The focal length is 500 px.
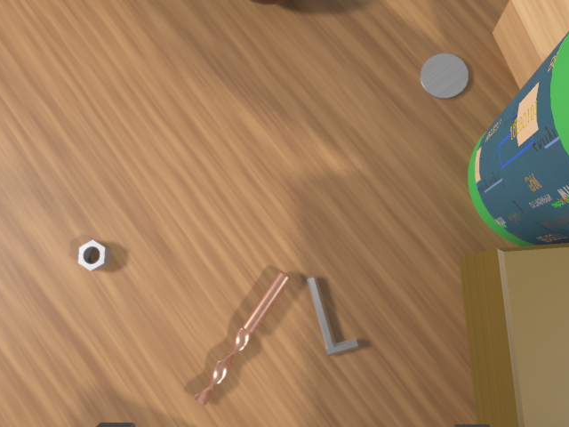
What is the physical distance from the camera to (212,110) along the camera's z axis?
257 millimetres

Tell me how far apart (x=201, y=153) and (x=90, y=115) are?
6.3 cm

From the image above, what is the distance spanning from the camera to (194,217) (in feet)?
0.82

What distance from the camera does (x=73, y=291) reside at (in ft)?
0.83

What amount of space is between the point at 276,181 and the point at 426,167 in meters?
0.07

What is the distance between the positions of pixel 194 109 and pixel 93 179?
0.06 metres

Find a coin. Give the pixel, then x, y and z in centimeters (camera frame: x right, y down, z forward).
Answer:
(444, 76), at (7.7, -6.7, 24.0)

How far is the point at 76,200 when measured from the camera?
0.26 metres

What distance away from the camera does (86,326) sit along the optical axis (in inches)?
9.87

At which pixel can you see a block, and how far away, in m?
(534, 32), 0.206 m

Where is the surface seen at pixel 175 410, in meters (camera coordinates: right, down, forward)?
(-0.051, 0.092, 0.239)

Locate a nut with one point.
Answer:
(87,253)

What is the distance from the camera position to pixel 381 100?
24.4 cm

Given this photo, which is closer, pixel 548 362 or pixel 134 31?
pixel 548 362

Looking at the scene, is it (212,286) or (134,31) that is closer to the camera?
(212,286)

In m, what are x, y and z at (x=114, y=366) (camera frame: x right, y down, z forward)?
(-0.081, 0.073, 0.246)

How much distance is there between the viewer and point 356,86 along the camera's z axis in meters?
0.25

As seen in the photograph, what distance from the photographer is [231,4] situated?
263 millimetres

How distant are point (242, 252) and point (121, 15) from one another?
142 mm

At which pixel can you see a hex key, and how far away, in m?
[325, 322], 0.230 m
